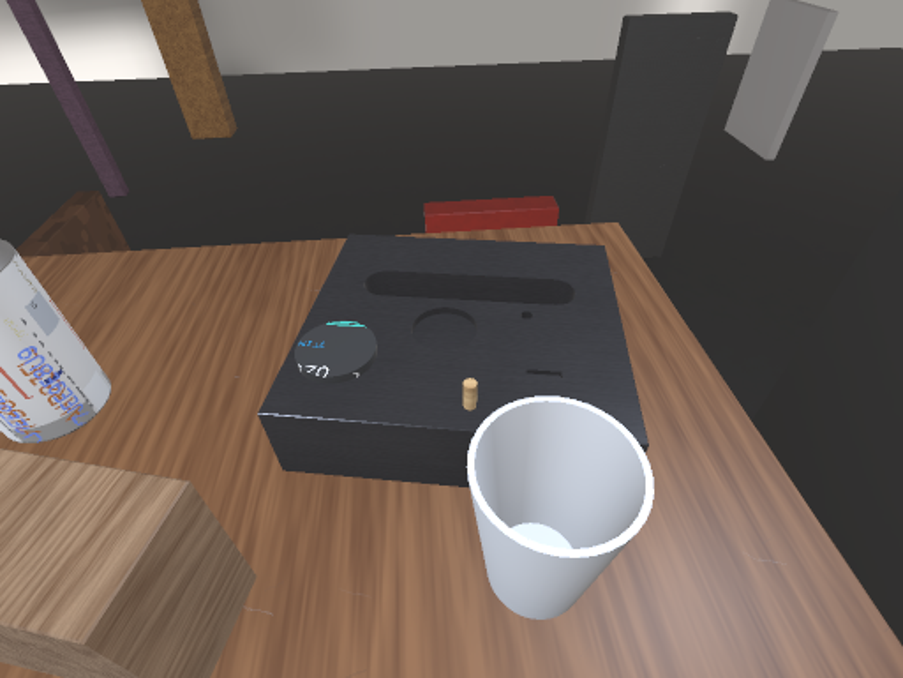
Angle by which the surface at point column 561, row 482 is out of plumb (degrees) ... 7 deg
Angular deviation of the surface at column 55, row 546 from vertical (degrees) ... 90 deg
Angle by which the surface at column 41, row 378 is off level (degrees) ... 90 deg
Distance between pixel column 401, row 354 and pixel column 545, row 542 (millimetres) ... 135 mm
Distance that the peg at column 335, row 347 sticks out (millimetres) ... 6 mm
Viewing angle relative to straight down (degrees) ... 47 deg
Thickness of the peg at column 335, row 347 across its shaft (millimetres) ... 49 mm
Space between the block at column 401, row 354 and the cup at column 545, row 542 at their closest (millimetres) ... 11 mm
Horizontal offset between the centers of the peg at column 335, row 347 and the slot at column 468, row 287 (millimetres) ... 106 mm
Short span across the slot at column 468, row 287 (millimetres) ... 30 mm
